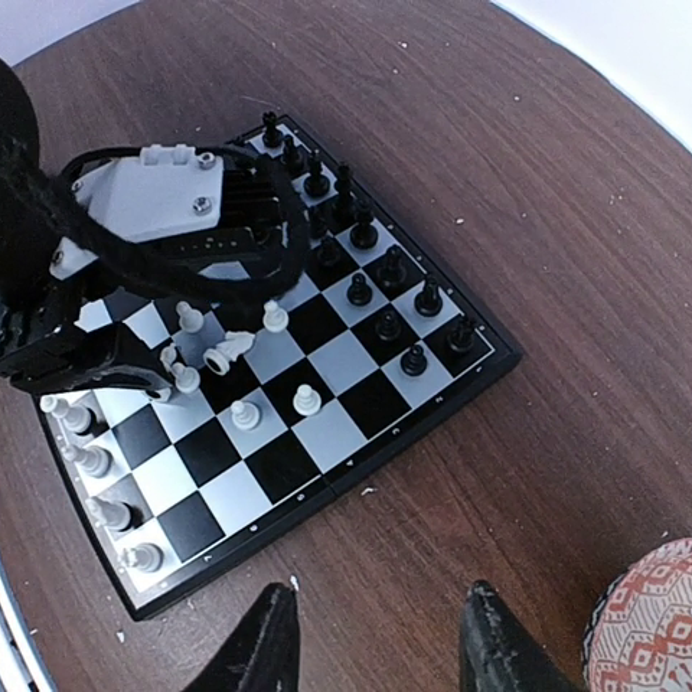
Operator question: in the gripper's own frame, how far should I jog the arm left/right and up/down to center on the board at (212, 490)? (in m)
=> Left 0.090 meters, down 0.093 meters
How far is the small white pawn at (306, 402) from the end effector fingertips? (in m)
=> 0.187 meters
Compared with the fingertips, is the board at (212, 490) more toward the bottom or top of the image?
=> Top
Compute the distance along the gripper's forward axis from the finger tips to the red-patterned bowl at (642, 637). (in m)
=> 0.073 meters
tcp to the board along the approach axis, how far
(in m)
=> 0.140 meters
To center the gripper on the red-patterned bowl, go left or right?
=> Right
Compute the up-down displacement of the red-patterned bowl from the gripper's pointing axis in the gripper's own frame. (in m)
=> Down 0.166 meters
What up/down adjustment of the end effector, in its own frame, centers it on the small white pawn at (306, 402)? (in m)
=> Down 0.054 meters
